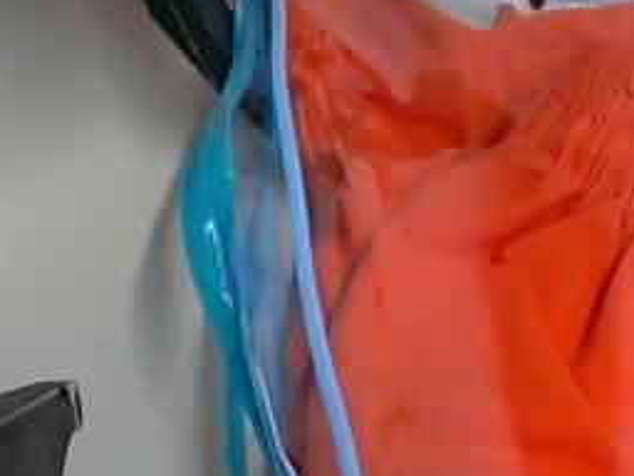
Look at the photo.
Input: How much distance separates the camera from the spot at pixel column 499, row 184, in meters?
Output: Along the camera's viewing axis, the spot at pixel column 499, row 184 is 0.229 m out.
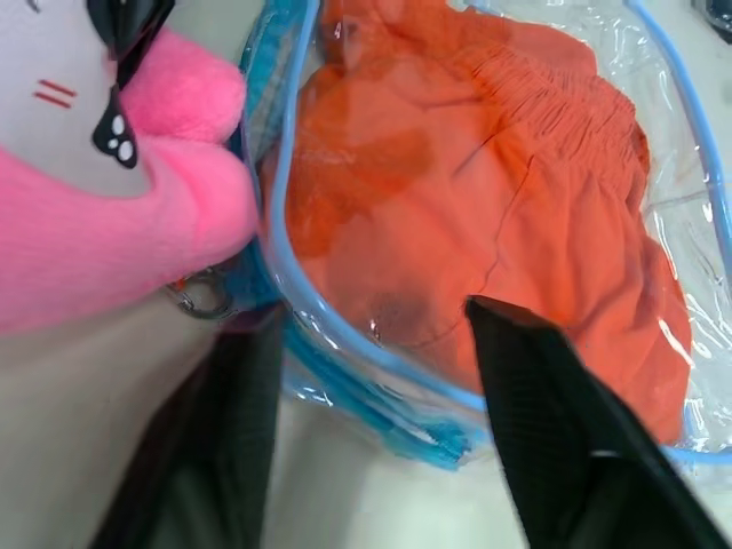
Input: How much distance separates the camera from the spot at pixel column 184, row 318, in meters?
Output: Along the camera's viewing axis, the spot at pixel column 184, row 318 is 0.138 m out.
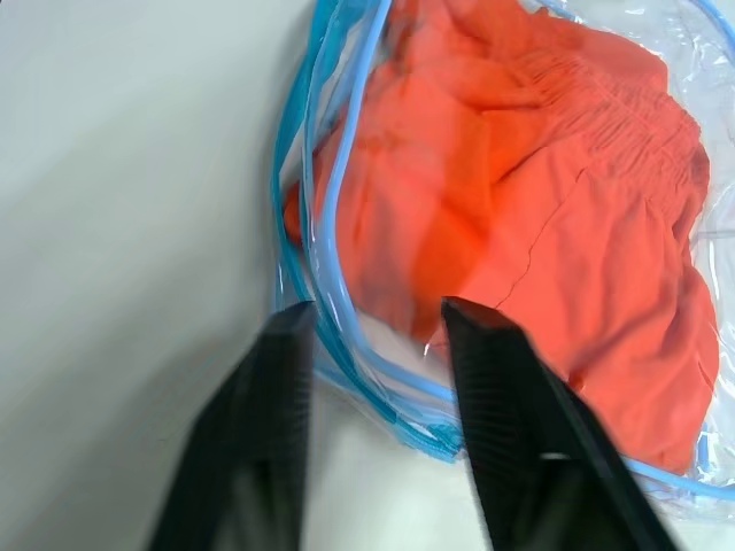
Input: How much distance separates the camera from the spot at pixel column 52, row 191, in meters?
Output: Along the camera's viewing axis, the spot at pixel column 52, row 191 is 0.132 m out.
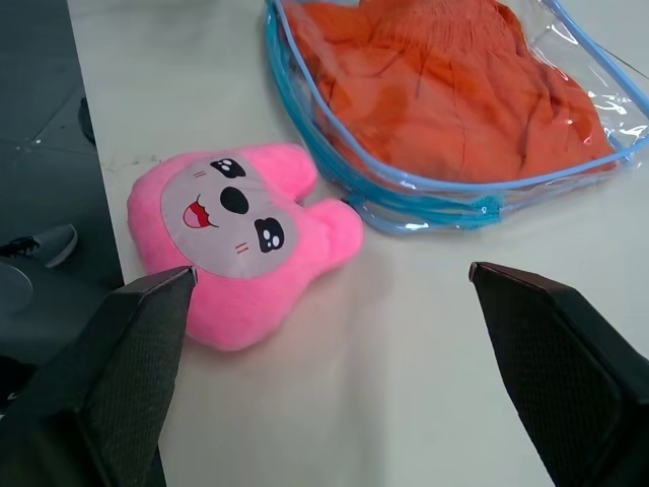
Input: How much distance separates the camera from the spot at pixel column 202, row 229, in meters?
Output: Along the camera's viewing axis, the spot at pixel column 202, row 229 is 0.146 m out.
